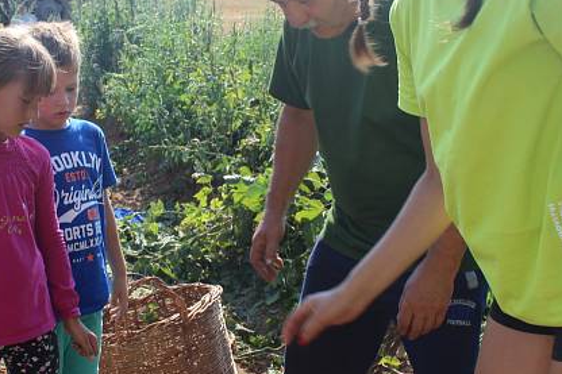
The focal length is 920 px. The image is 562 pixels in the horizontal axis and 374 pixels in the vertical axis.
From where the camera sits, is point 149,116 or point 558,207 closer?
point 558,207

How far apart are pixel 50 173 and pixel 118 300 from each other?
0.68 metres

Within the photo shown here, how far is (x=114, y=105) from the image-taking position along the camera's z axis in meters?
8.36

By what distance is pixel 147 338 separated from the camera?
3067 mm

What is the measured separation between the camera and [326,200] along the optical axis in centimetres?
457

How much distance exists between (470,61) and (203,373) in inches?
74.3

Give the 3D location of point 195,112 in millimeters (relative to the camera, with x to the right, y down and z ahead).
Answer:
(-647, -560, 6869)

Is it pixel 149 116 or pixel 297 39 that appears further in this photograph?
pixel 149 116

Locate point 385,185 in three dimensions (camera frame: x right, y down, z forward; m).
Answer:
(0.26, 0.00, 2.30)

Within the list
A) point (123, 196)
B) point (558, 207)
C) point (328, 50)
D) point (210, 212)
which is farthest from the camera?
point (123, 196)

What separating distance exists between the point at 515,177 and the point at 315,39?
94 centimetres

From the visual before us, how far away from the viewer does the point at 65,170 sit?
2656 mm

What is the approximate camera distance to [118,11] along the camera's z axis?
1005 cm

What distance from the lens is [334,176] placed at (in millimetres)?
2408

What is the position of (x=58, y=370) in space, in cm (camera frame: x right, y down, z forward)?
(-60, 50, 246)

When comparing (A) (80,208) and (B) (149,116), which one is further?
(B) (149,116)

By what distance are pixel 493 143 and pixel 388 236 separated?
41cm

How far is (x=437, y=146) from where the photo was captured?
175 cm

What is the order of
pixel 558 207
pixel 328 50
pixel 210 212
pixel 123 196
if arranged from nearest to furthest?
1. pixel 558 207
2. pixel 328 50
3. pixel 210 212
4. pixel 123 196

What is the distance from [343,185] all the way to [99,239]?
0.84m

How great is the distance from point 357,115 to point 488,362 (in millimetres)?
793

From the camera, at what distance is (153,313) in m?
3.31

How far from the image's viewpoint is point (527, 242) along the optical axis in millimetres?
1605
